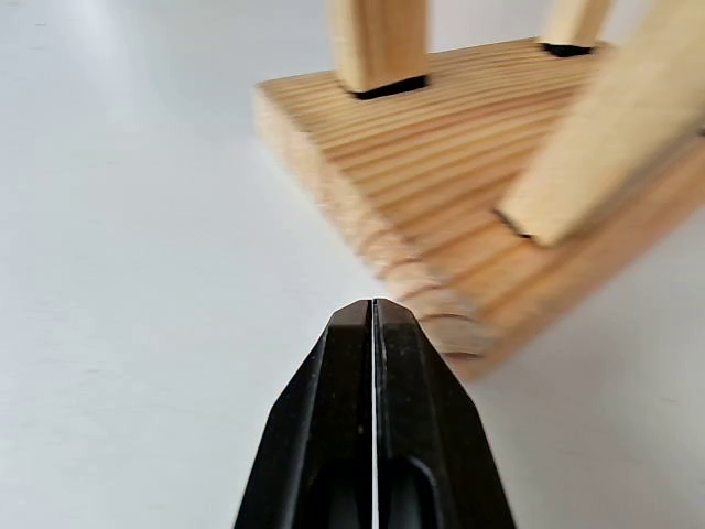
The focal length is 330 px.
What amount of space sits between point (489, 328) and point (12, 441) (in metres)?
0.14

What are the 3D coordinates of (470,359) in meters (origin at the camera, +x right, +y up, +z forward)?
(0.034, -0.024, 0.108)

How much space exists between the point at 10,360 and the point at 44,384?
0.051ft

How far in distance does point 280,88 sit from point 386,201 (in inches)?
3.56

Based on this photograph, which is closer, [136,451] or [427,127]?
[136,451]

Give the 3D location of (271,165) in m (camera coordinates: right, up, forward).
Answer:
(-0.050, 0.064, 0.178)

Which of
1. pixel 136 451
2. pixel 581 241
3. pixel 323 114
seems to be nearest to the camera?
pixel 136 451

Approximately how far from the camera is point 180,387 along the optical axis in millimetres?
108

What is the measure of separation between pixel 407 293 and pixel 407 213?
31 millimetres

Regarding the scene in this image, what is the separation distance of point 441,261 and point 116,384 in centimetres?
11.2

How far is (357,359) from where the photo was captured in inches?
2.64

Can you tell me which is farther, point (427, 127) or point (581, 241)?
point (427, 127)

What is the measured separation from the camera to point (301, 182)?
171 mm

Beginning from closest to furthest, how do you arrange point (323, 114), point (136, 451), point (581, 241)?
point (136, 451) < point (581, 241) < point (323, 114)

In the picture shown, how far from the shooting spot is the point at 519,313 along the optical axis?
10.6 cm

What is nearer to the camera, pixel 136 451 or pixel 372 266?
pixel 136 451

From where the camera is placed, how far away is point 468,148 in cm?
15.3

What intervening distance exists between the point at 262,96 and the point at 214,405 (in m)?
0.14

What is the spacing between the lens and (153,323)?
11.9 cm

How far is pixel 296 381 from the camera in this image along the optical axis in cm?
6.5

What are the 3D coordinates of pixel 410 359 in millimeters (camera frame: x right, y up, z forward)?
(9, -15, 66)

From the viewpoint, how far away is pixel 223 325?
0.12m

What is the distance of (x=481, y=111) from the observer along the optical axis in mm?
176
